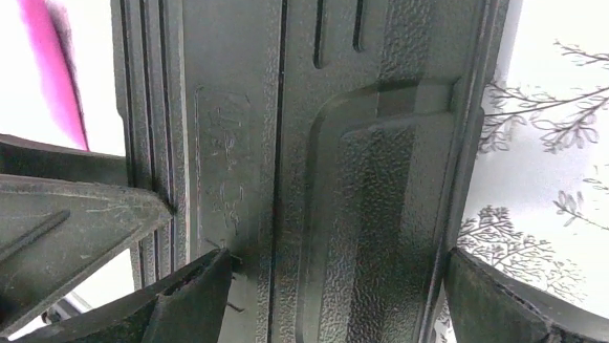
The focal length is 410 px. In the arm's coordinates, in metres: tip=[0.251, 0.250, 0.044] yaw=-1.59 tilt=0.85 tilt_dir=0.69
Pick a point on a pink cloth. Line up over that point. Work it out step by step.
Pink cloth: at (38, 98)
Going straight down, the gripper lands at: (337, 258)
Gap right in the image: about -0.301 m
Gap up in the image: about 0.058 m
Image right, in the arm's axes = (cos(yaw), sin(yaw)) = (cos(-1.59), sin(-1.59)) = (-0.019, -1.000)
Image up, in the arm's axes = (-sin(yaw), cos(yaw)) = (1.000, -0.019)
Move = gap right * image right + gap up * image up = -0.301 * (-0.019, -1.000) + 0.058 * (1.000, -0.019) = (0.064, 0.300) m
Target = tip + move = (0.251, 0.250) + (0.064, 0.300) = (0.315, 0.550) m
Length of the move = sqrt(0.064^2 + 0.300^2) = 0.307 m
Already lined up (within 0.02 m)? 0.307 >= 0.02, so no
